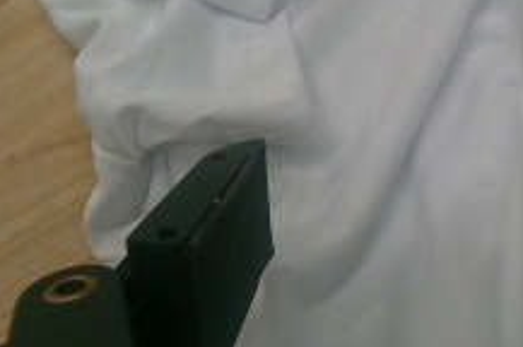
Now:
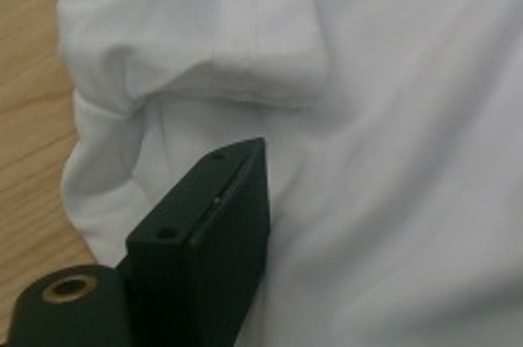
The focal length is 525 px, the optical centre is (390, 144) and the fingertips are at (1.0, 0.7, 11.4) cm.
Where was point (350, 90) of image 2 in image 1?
[332, 128]
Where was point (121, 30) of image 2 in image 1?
[131, 84]
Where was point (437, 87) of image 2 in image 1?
[407, 123]
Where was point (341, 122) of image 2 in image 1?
[325, 155]
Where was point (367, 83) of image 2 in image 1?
[346, 121]
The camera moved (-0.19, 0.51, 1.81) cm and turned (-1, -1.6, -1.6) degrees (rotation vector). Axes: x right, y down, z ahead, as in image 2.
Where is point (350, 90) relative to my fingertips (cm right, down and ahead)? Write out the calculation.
Same point in image 1: (332, 128)
Lens distortion: small
With the camera's turn undone = (332, 128) rotated by (1, 1.6, 1.6) degrees = (347, 117)
Shift in y = 117 - 90 = 27 px
Pixels from centre = 117 - 144 = -27 px
Depth = (focal length * move down - pixels from centre * move ahead) / shift = (525 * 0.51 - (-27) * 1.81) / 27 = (267.75 - (-48.87)) / 27 = 316.62 / 27 = 11.7 cm
Right of the camera = (x - centre x) * depth / focal length = (350 - 390) * 11.7 / 525 = -0.9 cm
Down from the camera = (y - centre y) * depth / focal length = (90 - 144) * 11.7 / 525 = -1.2 cm
Offset = (right, down, depth) - fingertips = (-0.9, -1.2, 11.7) - (1.0, 0.7, 11.4) = (-1.9, -1.9, 0.3) cm
Between the fingers? maybe
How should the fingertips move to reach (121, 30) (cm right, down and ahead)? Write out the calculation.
Same point in image 1: (131, 84)
Lens distortion: small
With the camera's turn undone = (131, 84) rotated by (1, 1.6, 1.6) degrees = (150, 69)
Shift in y = 69 - 30 = 39 px
Pixels from centre = 69 - 144 = -75 px
Depth = (focal length * move down - pixels from centre * move ahead) / shift = (525 * 0.51 - (-75) * 1.81) / 39 = (267.75 - (-135.75)) / 39 = 403.5 / 39 = 10.3 cm
Right of the camera = (x - centre x) * depth / focal length = (121 - 390) * 10.3 / 525 = -5.3 cm
Down from the camera = (y - centre y) * depth / focal length = (30 - 144) * 10.3 / 525 = -2.2 cm
Offset = (right, down, depth) - fingertips = (-5.3, -2.2, 10.3) - (1.0, 0.7, 11.4) = (-6.3, -2.9, -1.1) cm
Between the fingers? no
